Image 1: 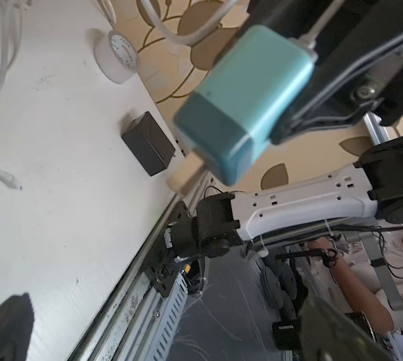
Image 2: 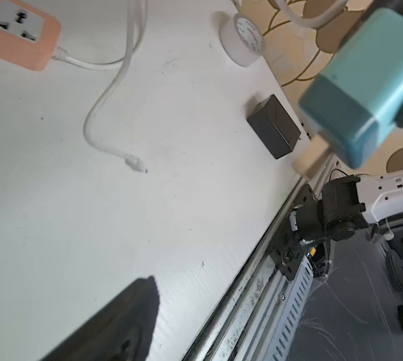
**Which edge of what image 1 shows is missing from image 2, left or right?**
Right

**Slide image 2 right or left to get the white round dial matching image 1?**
Left

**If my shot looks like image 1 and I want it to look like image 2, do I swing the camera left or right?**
Left

